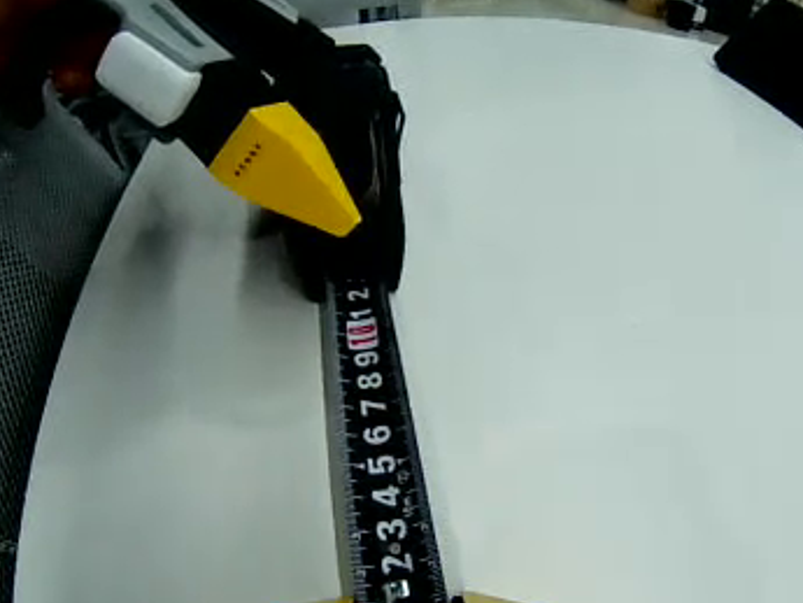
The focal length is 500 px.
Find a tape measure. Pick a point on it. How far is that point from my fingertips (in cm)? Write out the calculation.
Where the fingertips would meet: at (405, 593), depth ≈ 12.5 cm
Tape measure: at (380, 494), depth ≈ 13.2 cm
Forward = object depth − fingertip depth = 13.2 − 12.5 = 0.7 cm
Right of the fingertips ≈ -0.7 cm
Down from the fingertips ≈ -2.7 cm
Total distance = √(forward² + right² + down²) = √(0.7² + (-0.7)² + (-2.7)²) = 2.9 cm
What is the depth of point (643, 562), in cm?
12.4
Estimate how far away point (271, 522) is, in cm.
14.1
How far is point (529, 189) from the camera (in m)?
0.23
